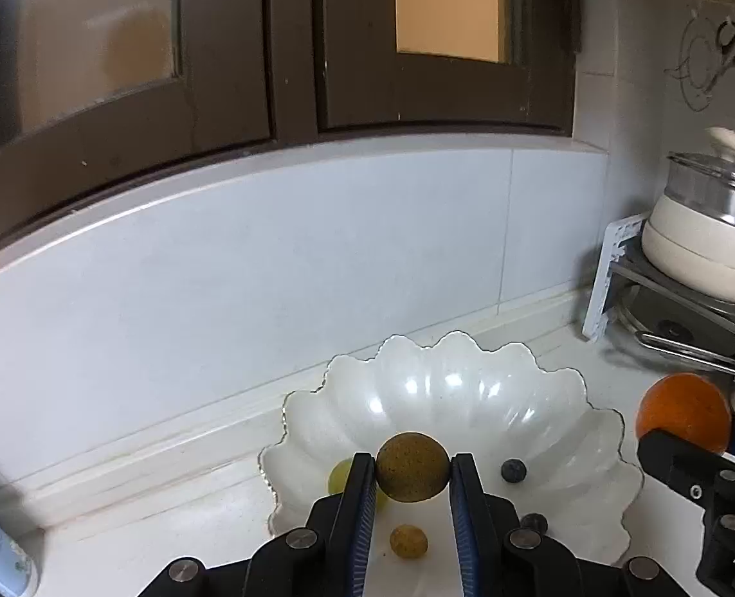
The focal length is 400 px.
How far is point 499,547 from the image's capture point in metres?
0.07

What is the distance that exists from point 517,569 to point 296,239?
0.28m

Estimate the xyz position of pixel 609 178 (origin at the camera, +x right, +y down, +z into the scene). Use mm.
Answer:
(315, -176, 445)

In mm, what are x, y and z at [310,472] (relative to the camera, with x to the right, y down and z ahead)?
(-47, 135, 289)

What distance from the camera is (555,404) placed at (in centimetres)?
31.4

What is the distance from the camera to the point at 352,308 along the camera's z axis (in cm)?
35.9

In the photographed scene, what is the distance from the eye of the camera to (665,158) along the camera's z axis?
477 mm

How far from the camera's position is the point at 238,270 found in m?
0.30

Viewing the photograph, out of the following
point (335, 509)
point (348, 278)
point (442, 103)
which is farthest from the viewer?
point (442, 103)

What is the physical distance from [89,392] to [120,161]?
19.2cm

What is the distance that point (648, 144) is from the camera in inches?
17.82

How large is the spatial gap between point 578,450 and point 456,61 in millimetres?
401

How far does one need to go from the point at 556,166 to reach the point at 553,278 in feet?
0.49

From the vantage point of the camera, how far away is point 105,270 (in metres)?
0.24

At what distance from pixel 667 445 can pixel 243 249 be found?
0.29 m

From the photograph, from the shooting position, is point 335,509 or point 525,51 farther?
point 525,51

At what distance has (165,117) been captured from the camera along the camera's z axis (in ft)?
0.91

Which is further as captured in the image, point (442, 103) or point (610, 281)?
point (610, 281)

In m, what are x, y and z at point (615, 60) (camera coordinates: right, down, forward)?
(0.296, -0.325, 0.367)

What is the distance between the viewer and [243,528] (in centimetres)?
27.8

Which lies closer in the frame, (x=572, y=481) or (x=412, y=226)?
(x=572, y=481)

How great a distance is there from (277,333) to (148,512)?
21.2 centimetres

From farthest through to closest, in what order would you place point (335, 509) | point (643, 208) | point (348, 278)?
point (643, 208) → point (348, 278) → point (335, 509)
